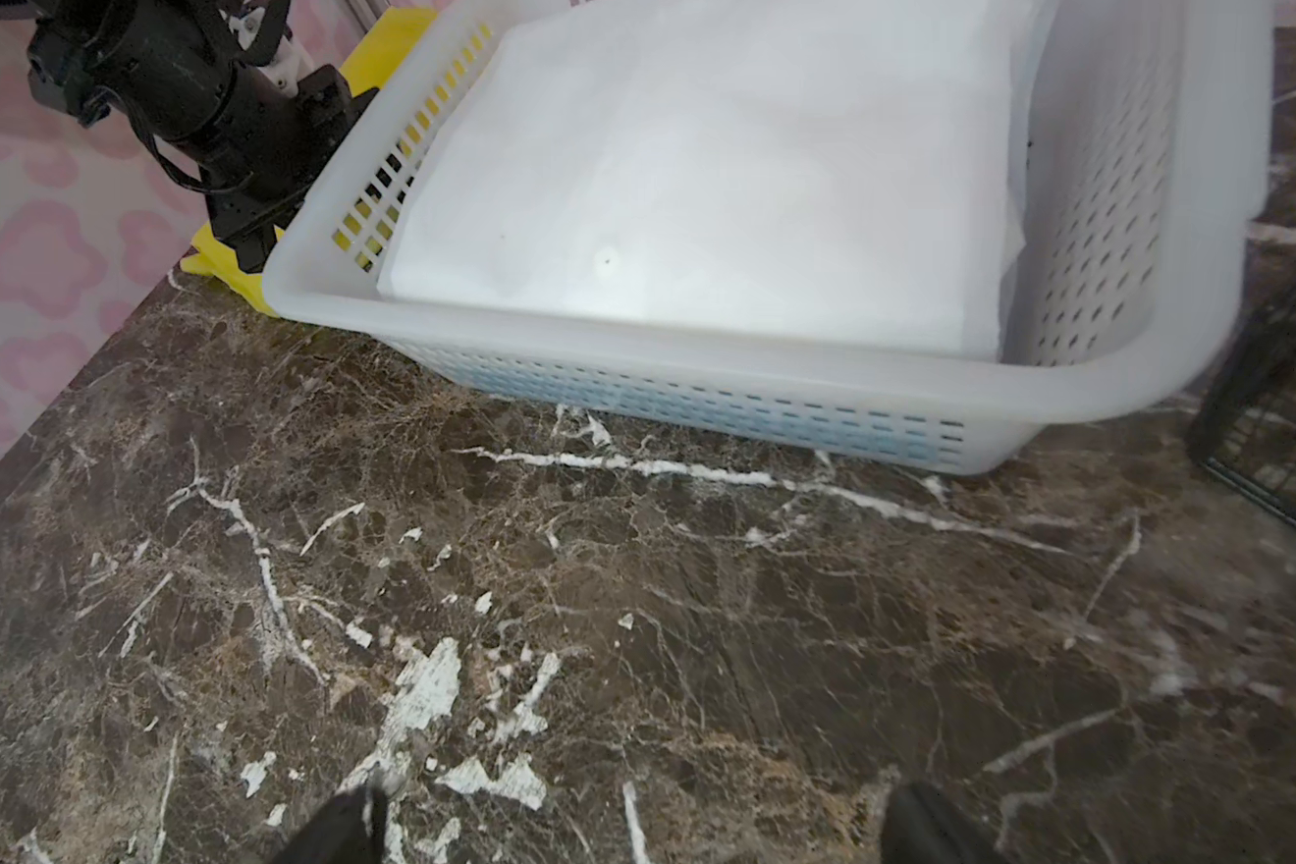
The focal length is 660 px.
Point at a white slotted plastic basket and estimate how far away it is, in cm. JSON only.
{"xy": [1152, 102], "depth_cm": 20.2}
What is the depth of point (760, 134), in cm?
25.9
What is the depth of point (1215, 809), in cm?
18.8
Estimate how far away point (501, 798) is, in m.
0.26
